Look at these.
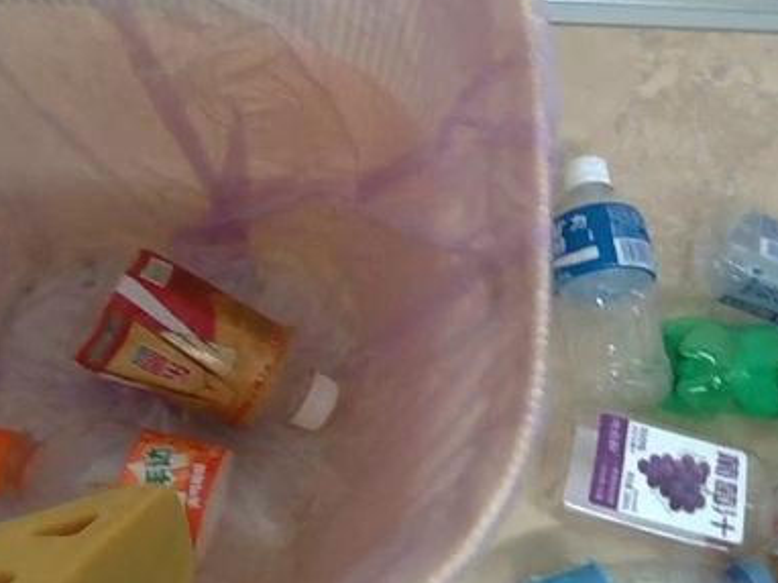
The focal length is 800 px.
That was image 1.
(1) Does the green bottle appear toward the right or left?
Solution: Right.
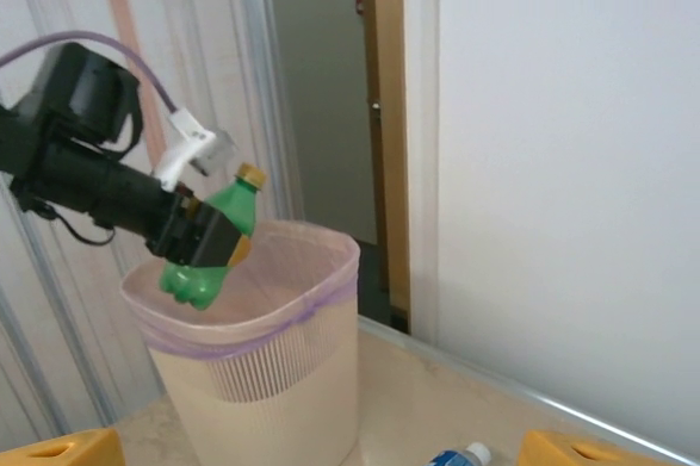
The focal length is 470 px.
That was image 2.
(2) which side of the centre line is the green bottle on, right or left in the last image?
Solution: Left.
